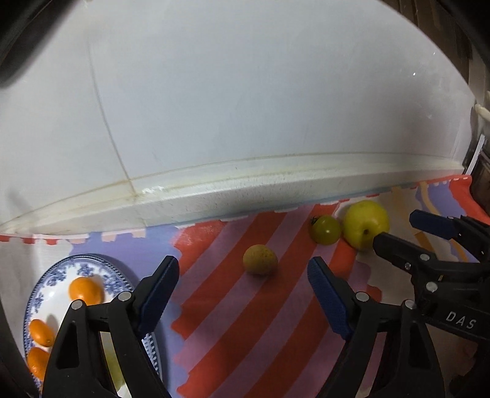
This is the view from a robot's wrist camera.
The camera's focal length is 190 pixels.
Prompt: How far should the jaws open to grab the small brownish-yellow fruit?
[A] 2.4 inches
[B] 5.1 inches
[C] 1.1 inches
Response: [C] 1.1 inches

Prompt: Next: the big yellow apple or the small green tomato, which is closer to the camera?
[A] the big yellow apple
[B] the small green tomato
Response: [A] the big yellow apple

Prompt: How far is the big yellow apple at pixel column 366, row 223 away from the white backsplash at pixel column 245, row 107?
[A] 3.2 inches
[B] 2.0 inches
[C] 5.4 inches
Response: [C] 5.4 inches

